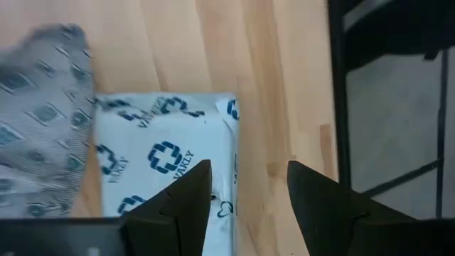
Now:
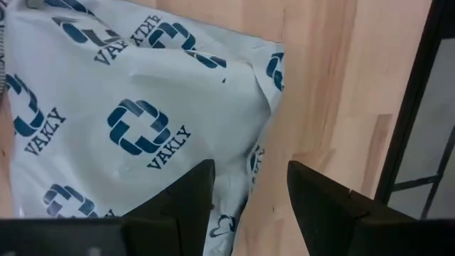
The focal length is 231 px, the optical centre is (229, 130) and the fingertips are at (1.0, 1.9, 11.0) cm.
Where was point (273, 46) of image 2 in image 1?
[228, 97]
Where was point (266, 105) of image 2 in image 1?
[230, 130]
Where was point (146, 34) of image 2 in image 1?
[158, 107]
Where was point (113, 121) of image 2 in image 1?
[151, 157]
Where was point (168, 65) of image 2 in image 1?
[174, 120]
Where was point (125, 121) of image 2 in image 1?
[156, 156]
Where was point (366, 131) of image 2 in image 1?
[315, 138]
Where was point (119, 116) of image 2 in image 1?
[153, 154]
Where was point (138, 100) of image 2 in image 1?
[162, 142]
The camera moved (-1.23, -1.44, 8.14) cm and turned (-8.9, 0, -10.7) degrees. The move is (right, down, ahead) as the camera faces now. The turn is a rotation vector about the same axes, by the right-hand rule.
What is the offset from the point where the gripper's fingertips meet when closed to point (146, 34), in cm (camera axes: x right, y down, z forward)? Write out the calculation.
In image 1: (158, 107)
Lens distortion: small
Without the rotation = (158, 107) rotated by (8.9, 0, 10.7) degrees = (165, 57)
Shift in y = 57 - 34 = 23 px
Pixels from centre = 57 - 130 = -73 px
Depth = (focal length * move down - pixels from centre * move ahead) / shift = (231 * (-1.44) - (-73) * 8.14) / 23 = (-332.64 - (-594.22)) / 23 = 261.58 / 23 = 11.4 cm
Right of the camera = (x - centre x) * depth / focal length = (146 - 229) * 11.4 / 231 = -4.1 cm
Down from the camera = (y - centre y) * depth / focal length = (34 - 130) * 11.4 / 231 = -4.7 cm
Offset = (right, down, depth) - fingertips = (-4.1, -4.7, 11.4) - (1.0, 1.9, 11.0) = (-5.1, -6.6, 0.4) cm
Between the fingers? no
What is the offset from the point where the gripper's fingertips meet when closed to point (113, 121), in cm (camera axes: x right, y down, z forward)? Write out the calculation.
In image 1: (151, 157)
Lens distortion: small
Without the rotation = (151, 157) rotated by (8.9, 0, 10.7) degrees = (151, 106)
Shift in x = 151 - 113 = 38 px
Pixels from centre = 151 - 229 = -78 px
Depth = (focal length * move right - pixels from centre * move ahead) / shift = (231 * (-1.23) - (-78) * 8.14) / 38 = (-284.13 - (-634.92)) / 38 = 350.79 / 38 = 9.2 cm
Right of the camera = (x - centre x) * depth / focal length = (113 - 229) * 9.2 / 231 = -4.6 cm
Down from the camera = (y - centre y) * depth / focal length = (121 - 130) * 9.2 / 231 = -0.4 cm
Offset = (right, down, depth) - fingertips = (-4.6, -0.4, 9.2) - (1.0, 1.9, 11.0) = (-5.6, -2.3, -1.8) cm
Between the fingers? no
